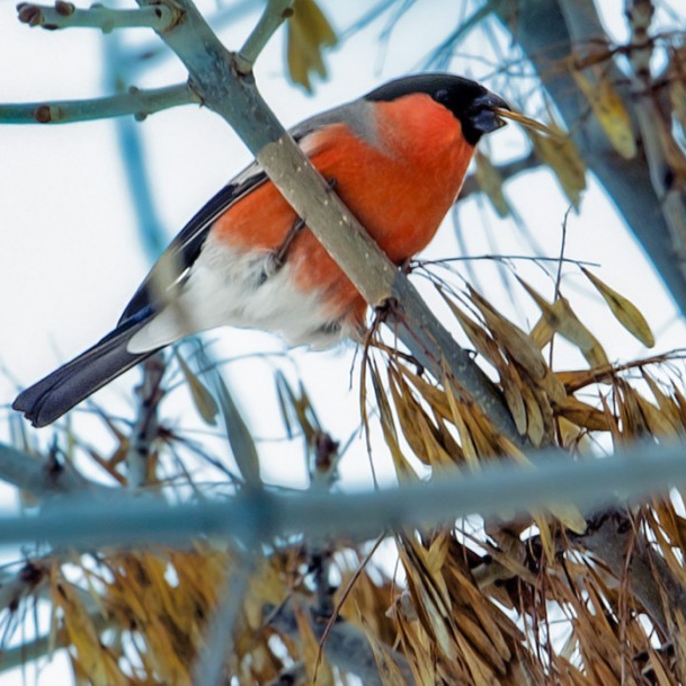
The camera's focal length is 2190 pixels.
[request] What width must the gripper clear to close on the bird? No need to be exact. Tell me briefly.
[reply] Something like 5 cm.
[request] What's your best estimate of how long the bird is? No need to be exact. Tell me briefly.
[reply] Around 15 cm, longest side.
